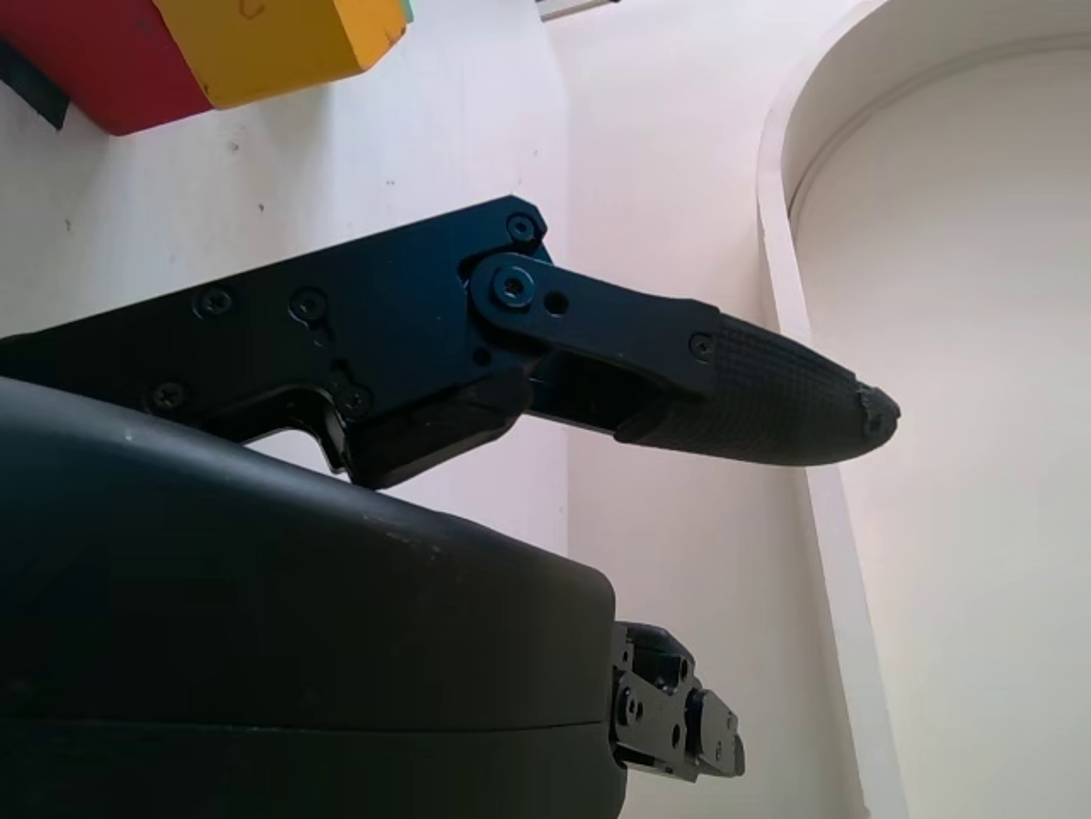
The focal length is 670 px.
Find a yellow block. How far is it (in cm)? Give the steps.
Pixel: (248, 50)
Edge pixels: (183, 53), (384, 53)
Size in pixels = 384 − 183 = 201 px
Real size ≈ 5.5 cm
Depth = focal length × real size / size in pixels = 670 × 5.5 / 201 = 18.3 cm
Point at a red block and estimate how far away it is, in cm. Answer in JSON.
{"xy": [108, 52], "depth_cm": 18.6}
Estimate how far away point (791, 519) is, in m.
0.775
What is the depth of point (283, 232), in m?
0.296
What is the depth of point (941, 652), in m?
0.716
